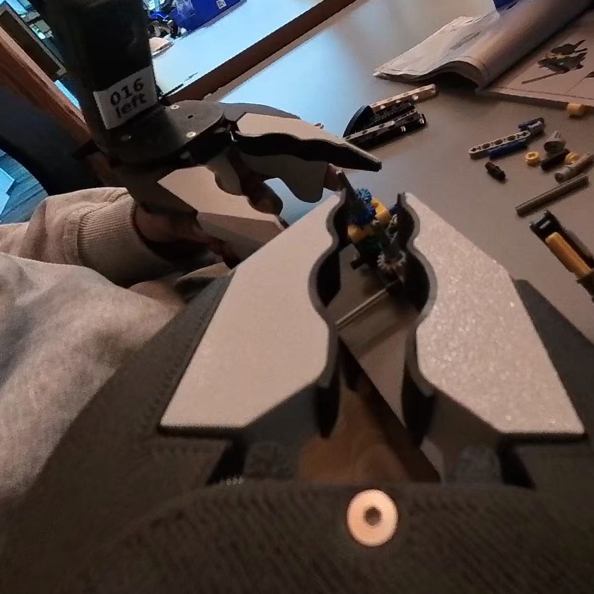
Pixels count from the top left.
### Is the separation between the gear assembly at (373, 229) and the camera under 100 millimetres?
No.

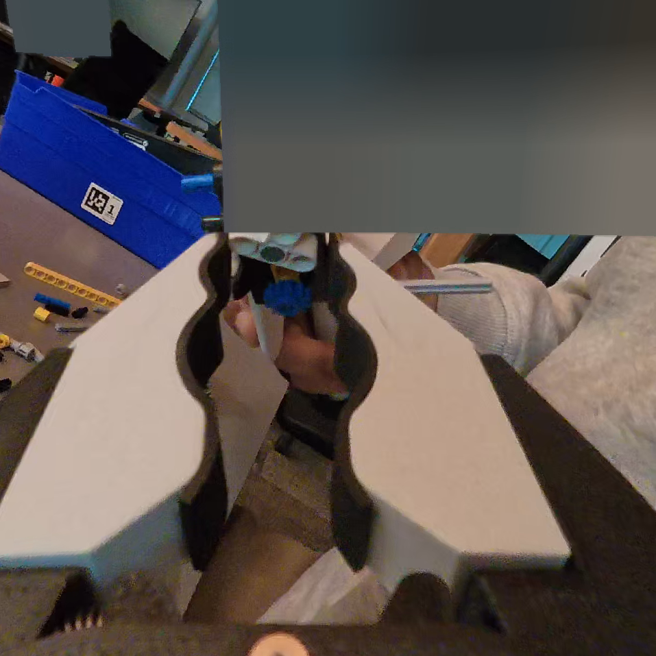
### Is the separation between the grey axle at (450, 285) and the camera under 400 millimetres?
Yes.

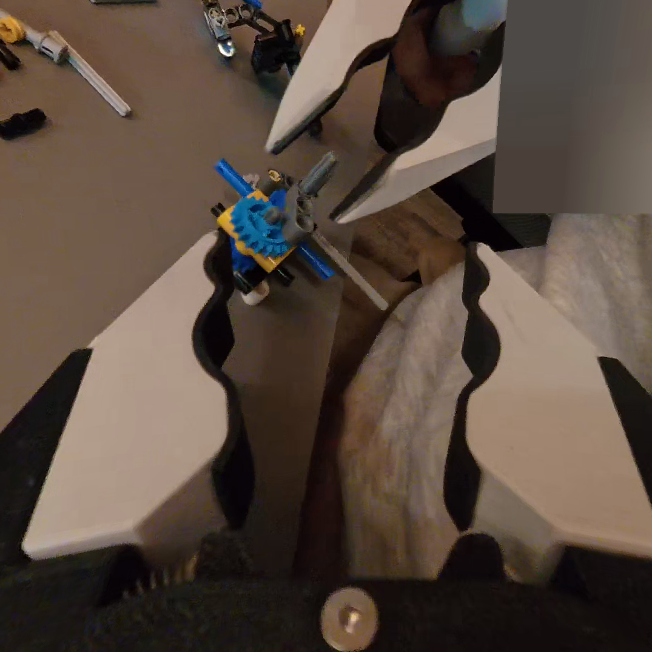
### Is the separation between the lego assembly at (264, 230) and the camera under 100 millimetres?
No.

